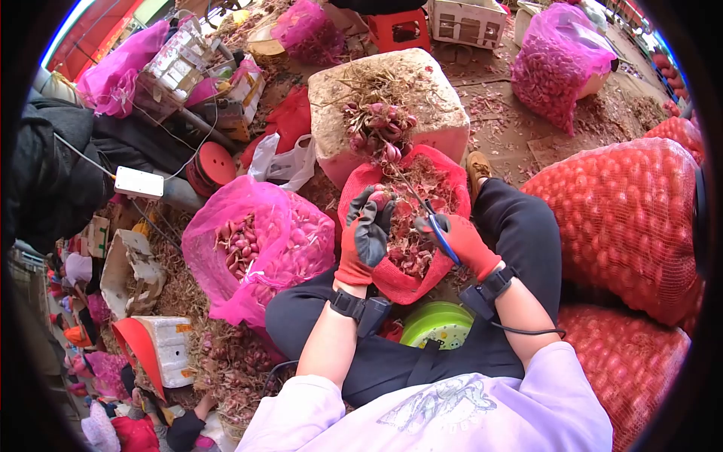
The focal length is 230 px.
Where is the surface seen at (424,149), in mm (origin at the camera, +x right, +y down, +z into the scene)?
(168, -183, 552)

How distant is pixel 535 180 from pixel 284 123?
1.061 metres

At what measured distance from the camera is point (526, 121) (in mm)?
845

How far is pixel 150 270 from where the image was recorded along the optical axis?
3.220 ft

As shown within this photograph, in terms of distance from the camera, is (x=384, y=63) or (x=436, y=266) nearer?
(x=436, y=266)

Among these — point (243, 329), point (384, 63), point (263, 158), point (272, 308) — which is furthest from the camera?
point (263, 158)

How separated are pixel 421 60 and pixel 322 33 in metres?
0.838

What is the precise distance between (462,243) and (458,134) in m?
0.400

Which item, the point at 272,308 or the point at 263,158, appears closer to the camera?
the point at 272,308

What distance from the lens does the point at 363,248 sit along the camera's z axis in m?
0.363

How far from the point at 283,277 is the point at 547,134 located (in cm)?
130.0

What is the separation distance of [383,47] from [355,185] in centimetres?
103.2

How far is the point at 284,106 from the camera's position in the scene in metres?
1.106

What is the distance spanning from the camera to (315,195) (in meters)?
0.937

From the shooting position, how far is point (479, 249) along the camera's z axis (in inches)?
13.21

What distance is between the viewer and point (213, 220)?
0.514 metres

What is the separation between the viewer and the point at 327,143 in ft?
2.048

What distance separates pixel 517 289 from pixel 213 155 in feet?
4.103

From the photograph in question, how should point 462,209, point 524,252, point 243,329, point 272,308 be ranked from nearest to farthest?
point 524,252 → point 272,308 → point 462,209 → point 243,329

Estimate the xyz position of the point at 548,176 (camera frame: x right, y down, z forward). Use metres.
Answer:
(0.563, -0.135, 0.506)

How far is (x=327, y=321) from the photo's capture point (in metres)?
0.343

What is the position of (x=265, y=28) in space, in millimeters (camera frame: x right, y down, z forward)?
(-791, -1644, 1324)

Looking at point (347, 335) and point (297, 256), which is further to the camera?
point (297, 256)
